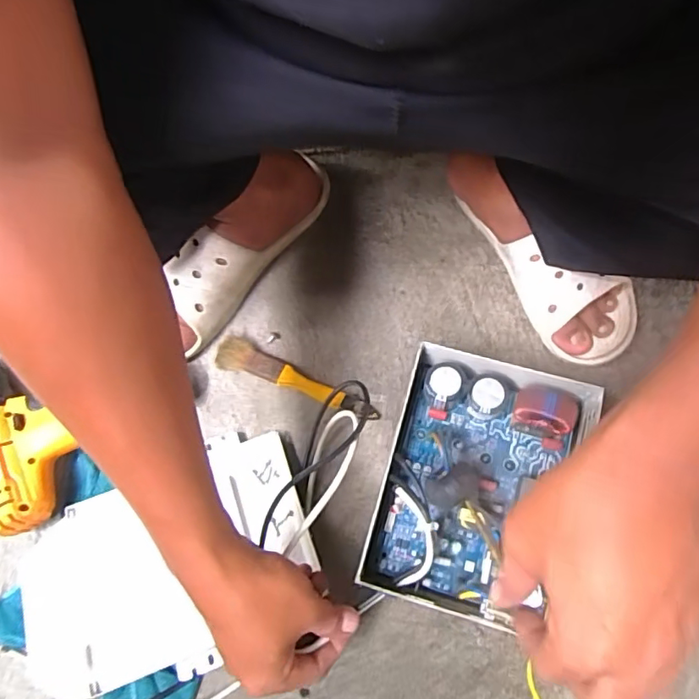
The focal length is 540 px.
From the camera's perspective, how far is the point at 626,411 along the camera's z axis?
0.787 feet

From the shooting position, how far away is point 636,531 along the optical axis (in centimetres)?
23.5

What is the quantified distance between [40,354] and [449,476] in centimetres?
28.5

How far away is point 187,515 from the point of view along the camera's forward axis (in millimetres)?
313

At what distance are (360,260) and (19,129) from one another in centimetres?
38.8

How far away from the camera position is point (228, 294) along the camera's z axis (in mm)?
542

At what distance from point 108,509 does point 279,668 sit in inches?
9.14

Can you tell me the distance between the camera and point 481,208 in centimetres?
52.9

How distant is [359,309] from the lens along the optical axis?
0.571 meters

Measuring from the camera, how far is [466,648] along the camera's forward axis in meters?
0.459

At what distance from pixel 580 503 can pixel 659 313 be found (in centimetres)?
39.1

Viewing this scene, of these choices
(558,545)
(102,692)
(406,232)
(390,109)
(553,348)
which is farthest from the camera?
(406,232)

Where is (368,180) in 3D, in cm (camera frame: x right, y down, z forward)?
(2.4, -19.7, 62.2)

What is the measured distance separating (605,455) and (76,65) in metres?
0.297

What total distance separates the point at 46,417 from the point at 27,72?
37.4 cm

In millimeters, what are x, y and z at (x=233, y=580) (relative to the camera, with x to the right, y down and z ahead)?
(-70, 141, 332)

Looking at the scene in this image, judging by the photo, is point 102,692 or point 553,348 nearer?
point 102,692

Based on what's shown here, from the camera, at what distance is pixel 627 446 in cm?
23.5

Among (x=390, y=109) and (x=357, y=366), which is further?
(x=357, y=366)

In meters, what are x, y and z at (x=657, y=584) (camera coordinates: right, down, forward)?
(0.138, 0.104, 0.235)

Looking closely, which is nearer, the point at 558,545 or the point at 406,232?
the point at 558,545

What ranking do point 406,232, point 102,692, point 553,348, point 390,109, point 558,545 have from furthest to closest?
point 406,232 > point 553,348 > point 102,692 > point 390,109 > point 558,545

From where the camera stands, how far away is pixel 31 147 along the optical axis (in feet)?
0.797
